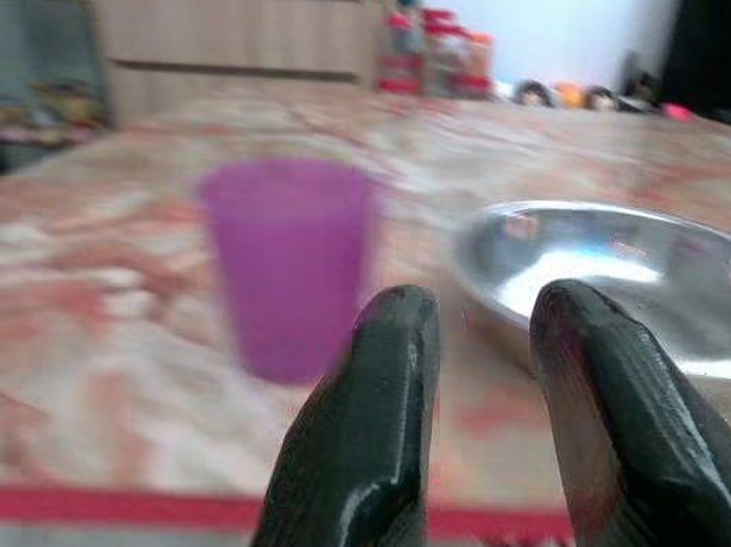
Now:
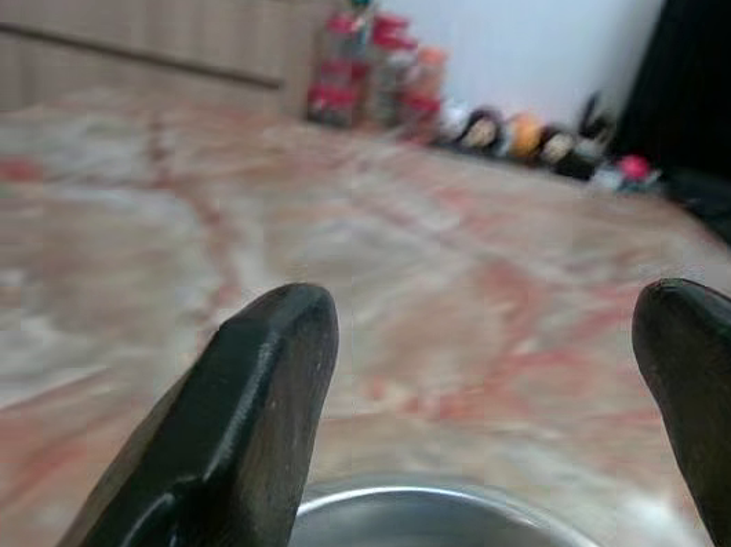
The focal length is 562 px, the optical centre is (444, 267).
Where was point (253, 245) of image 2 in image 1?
[397, 154]
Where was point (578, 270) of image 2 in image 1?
[649, 157]
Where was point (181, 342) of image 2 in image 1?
[381, 194]
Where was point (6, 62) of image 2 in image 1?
[135, 91]
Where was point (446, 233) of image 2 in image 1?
[533, 143]
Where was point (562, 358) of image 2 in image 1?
[647, 195]
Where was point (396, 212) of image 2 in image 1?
[491, 135]
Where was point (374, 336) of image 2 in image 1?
[506, 188]
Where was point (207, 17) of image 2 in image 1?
[292, 26]
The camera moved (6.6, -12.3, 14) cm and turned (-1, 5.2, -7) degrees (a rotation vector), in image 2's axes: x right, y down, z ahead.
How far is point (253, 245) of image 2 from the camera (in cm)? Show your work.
Match in image 1: (397, 154)
Lens distortion: small
With the camera's turn undone = (397, 154) rotated by (1, -5.2, 7) degrees = (360, 134)
Disparity in y = 134 - 245 = -111 px
Pixels from centre = 134 - 267 = -133 px
Depth = (focal length · move down - pixels from centre · move ahead) / disparity = (562 · (-12.3) - (-133) · 14) / (-111) = (-6912.6 - (-1862)) / (-111) = -5050.6 / (-111) = 45.5 cm
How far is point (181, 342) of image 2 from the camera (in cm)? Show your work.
Match in image 1: (381, 194)
Lens distortion: small
With the camera's turn undone = (381, 194) rotated by (1, -5.2, 7) degrees = (339, 173)
Disparity in y = 173 - 342 = -169 px
Pixels from centre = 173 - 267 = -94 px
Depth = (focal length · move down - pixels from centre · move ahead) / disparity = (562 · (-12.3) - (-94) · 14) / (-169) = (-6912.6 - (-1316)) / (-169) = -5596.6 / (-169) = 33.1 cm
